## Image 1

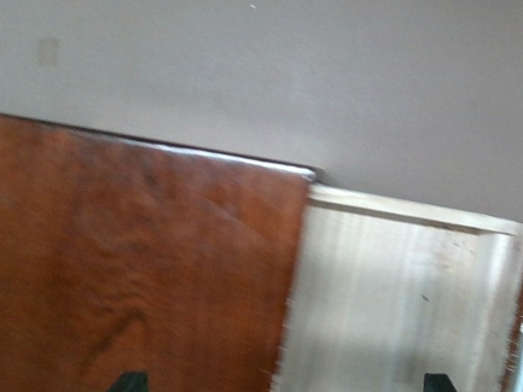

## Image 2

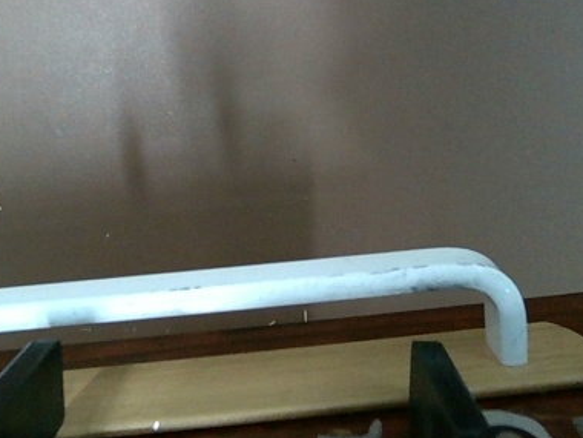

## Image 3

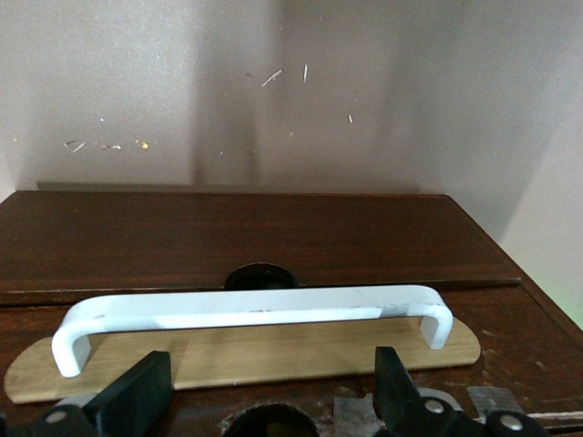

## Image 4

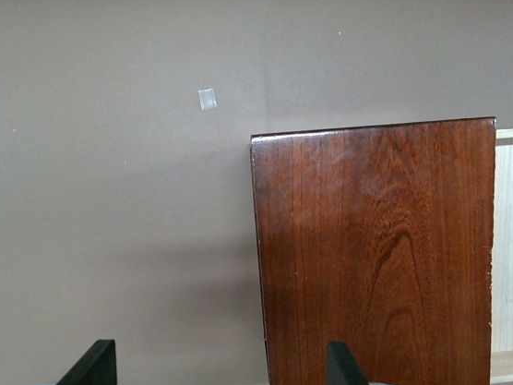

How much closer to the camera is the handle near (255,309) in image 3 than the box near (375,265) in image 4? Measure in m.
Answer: 0.254 m
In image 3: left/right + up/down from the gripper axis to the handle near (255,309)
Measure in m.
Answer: left 0.005 m, up 0.031 m
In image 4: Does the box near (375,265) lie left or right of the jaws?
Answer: right
